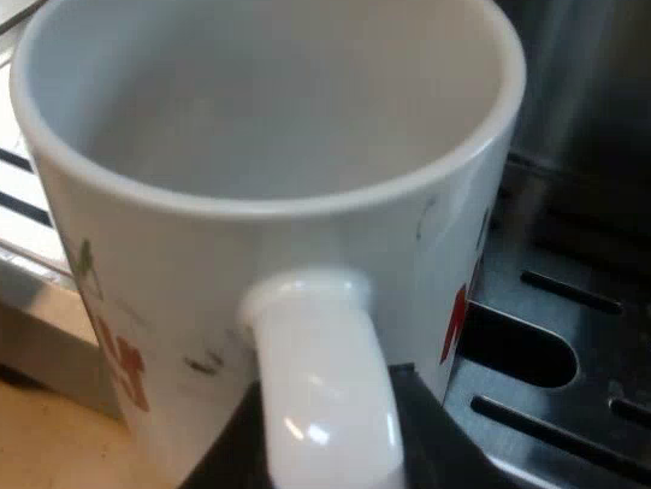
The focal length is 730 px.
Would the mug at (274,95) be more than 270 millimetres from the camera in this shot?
Nope
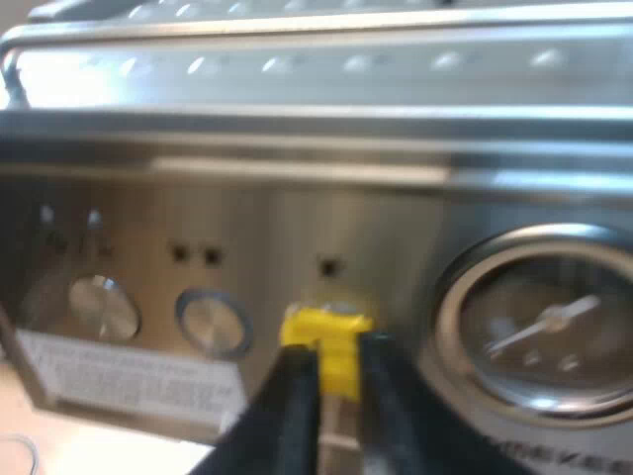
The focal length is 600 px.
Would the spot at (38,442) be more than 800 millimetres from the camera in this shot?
Nope
